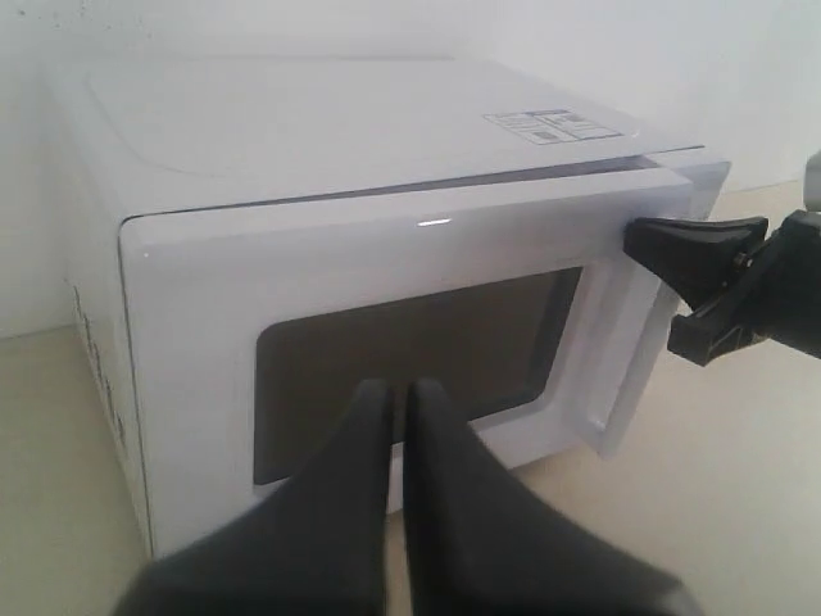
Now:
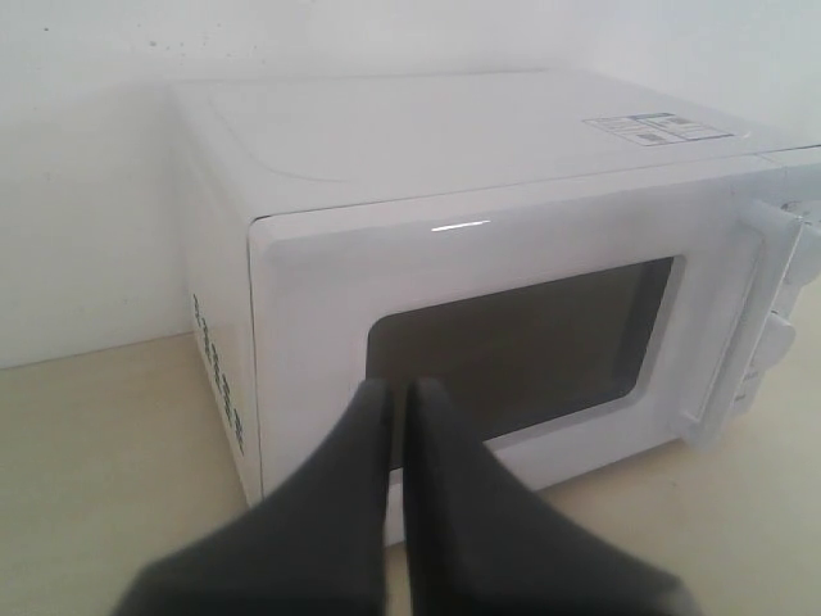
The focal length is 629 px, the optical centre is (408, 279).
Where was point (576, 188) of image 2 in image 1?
[470, 189]
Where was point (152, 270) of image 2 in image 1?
[27, 258]
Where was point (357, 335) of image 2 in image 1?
[243, 343]
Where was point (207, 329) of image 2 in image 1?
[88, 324]
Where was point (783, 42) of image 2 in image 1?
[676, 41]
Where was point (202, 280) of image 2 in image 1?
[81, 273]
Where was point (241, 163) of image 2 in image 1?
[116, 153]
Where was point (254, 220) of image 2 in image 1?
[125, 220]
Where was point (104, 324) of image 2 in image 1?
out of view
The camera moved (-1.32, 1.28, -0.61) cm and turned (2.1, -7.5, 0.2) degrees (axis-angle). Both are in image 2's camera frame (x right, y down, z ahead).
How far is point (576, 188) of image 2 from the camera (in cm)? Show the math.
Same point in image 1: (470, 189)
Lens distortion: small
Without the rotation = (470, 189) rotated by (-2.1, 7.5, -0.2) degrees = (554, 210)
Disparity in x = 554 - 576 = -22 px
Pixels from centre = 554 - 408 = 146 px
Depth = (focal length · move right - pixels from centre · move ahead) / disparity = (629 · (-1.32) - 146 · (-0.61)) / (-22) = (-830.28 - (-89.06)) / (-22) = -741.22 / (-22) = 33.7 cm
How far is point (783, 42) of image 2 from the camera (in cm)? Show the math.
Same point in image 1: (676, 41)
Lens distortion: small
Without the rotation = (676, 41) rotated by (-2.1, 7.5, -0.2) degrees = (774, 51)
Disparity in x = 774 - 783 = -9 px, too small to triangulate
Estimated depth ≈ 75.6 cm
